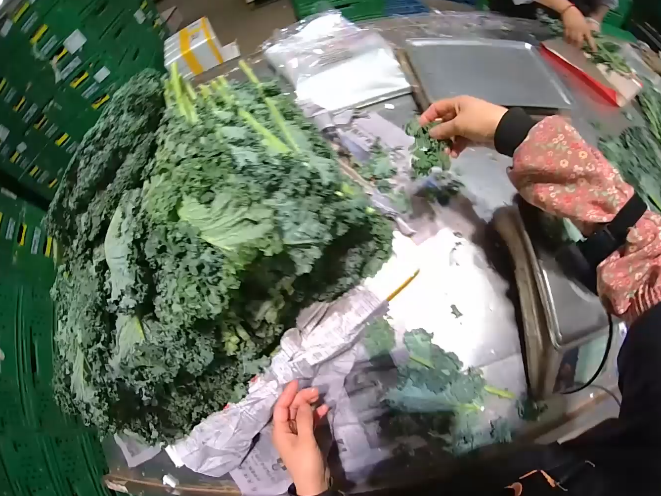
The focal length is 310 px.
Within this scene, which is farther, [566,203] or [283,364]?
[283,364]

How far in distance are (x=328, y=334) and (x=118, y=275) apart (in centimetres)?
30.4

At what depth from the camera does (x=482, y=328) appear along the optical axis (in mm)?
455

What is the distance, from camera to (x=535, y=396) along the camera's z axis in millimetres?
377

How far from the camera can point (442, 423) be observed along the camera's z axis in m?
0.400

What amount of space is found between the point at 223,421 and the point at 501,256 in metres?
0.555

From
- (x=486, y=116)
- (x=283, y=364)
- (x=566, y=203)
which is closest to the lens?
(x=566, y=203)

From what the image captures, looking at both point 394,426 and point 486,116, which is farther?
point 394,426

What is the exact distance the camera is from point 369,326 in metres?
0.460

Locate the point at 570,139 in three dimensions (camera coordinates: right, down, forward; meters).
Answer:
(0.222, -0.110, 0.208)

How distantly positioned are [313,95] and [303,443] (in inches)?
25.75

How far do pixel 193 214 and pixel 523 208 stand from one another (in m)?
0.426

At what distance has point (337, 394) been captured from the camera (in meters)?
0.445

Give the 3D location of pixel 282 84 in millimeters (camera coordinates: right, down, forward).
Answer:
(-122, -396, 654)

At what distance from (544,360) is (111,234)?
632 mm

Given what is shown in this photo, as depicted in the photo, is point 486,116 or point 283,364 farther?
point 283,364

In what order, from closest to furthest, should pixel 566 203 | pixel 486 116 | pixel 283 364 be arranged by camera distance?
pixel 566 203
pixel 486 116
pixel 283 364

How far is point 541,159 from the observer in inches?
9.25

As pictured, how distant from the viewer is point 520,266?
0.414 meters

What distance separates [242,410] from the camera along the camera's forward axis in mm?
412

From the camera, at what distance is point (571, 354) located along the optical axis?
35.2 centimetres

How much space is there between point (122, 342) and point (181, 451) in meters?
0.273

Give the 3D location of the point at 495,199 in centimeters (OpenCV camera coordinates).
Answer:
(31.6, -10.0, 52.6)
